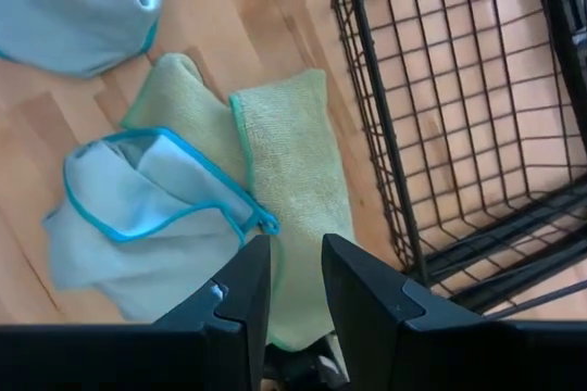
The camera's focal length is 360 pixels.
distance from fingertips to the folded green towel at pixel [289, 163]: 16.8 centimeters.
